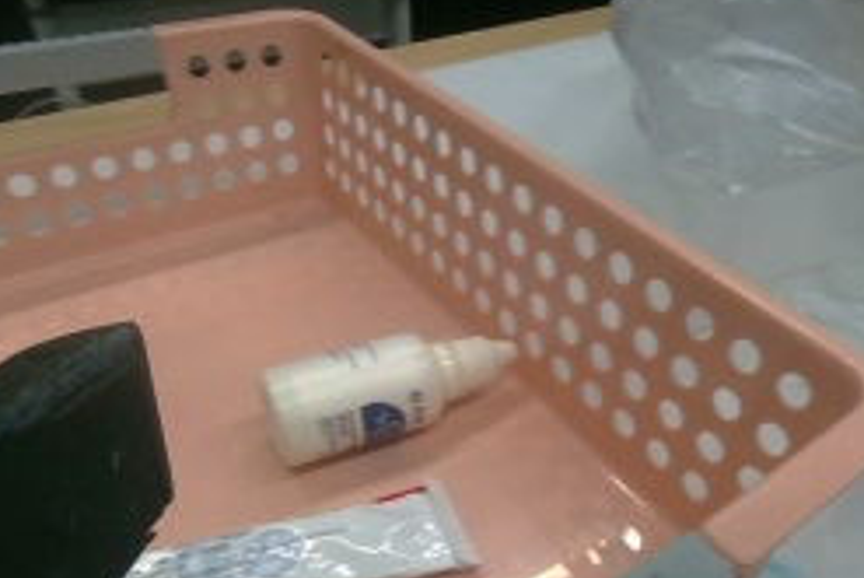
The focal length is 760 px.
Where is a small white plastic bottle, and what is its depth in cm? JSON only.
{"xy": [365, 390], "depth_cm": 22.8}
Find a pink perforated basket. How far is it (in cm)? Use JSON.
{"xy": [320, 215], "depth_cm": 34.9}
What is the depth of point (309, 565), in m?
0.202
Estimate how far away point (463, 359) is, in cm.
24.7
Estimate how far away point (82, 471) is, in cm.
7.0
